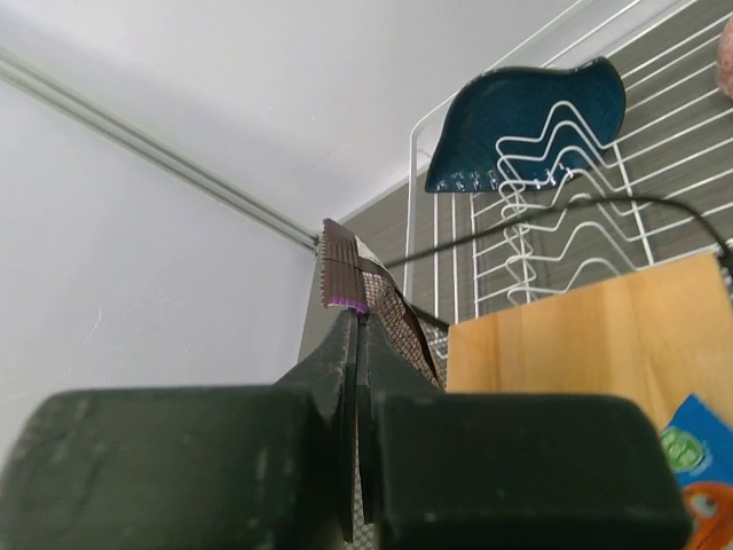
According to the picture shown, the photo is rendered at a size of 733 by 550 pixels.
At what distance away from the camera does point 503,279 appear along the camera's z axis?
0.49 meters

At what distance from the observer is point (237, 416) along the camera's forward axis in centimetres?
3.4

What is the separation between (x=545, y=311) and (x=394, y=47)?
0.46 metres

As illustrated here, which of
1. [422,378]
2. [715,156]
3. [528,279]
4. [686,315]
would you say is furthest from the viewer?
[528,279]

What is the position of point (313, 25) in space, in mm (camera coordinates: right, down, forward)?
(-70, -315, 564)

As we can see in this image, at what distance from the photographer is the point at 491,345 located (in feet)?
0.86

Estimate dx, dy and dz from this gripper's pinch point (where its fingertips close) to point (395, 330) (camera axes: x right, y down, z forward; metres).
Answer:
(0.012, 0.001, 0.002)

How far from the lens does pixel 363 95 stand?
25.41 inches

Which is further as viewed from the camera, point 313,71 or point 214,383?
point 214,383

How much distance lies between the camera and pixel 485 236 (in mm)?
537

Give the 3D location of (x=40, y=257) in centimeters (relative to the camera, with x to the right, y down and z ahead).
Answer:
(-44.7, -2.3, 60.5)

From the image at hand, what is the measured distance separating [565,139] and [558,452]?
46.9 centimetres

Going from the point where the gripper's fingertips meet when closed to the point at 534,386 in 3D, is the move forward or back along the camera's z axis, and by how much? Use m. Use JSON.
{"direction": "forward", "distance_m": 0.083}

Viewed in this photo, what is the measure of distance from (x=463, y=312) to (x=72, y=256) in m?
0.55

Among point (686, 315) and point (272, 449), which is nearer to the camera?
point (272, 449)

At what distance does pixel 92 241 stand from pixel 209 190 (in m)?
0.22

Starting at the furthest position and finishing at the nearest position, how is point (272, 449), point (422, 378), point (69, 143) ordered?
point (69, 143) > point (422, 378) > point (272, 449)

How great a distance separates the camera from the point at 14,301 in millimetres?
569

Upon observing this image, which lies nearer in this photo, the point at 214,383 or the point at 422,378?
the point at 422,378

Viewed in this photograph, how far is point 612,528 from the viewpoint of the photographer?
0.03 meters

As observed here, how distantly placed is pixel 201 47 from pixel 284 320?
1.522ft

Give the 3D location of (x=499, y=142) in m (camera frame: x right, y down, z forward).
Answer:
(0.137, -0.137, 0.465)

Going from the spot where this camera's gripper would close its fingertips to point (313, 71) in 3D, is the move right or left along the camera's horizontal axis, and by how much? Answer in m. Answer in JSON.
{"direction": "left", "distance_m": 0.073}

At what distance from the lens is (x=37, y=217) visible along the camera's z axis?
617 mm

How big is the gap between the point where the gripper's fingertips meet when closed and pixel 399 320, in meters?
0.01

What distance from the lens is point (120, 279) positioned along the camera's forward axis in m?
0.67

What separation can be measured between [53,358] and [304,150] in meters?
0.47
